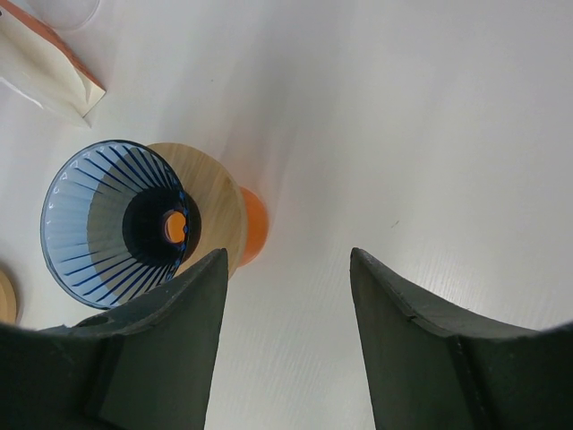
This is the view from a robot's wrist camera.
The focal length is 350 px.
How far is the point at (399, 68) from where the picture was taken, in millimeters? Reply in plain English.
The point at (399, 68) sits about 358 mm away.
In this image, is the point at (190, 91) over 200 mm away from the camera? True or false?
true
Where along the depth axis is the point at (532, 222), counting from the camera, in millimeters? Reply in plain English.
Looks like 325 mm.
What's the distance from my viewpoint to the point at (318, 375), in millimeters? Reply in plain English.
It's roughly 354 mm from the lens.
